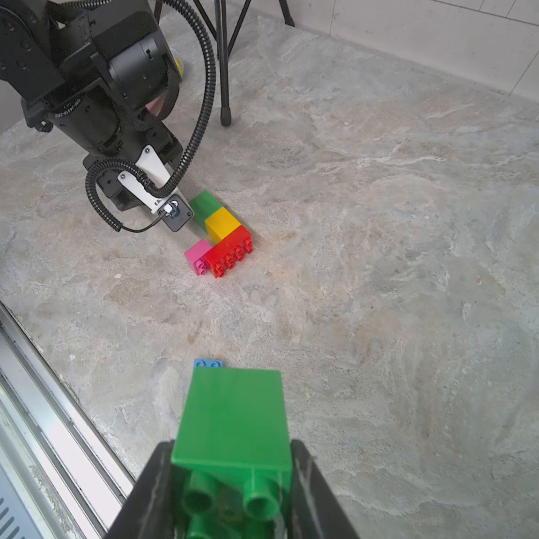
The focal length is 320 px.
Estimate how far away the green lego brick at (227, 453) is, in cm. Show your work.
Physical size ≈ 3.0 cm
Opposite edges: (173, 453), (290, 453)
Size in pixels = 290 - 173 = 117 px
Distance = focal length · physical size / size in pixels = 320 · 3.0 / 117 = 8.2 cm
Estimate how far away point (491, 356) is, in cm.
32.8
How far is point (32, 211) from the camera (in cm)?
49.5
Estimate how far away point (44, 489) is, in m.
0.318
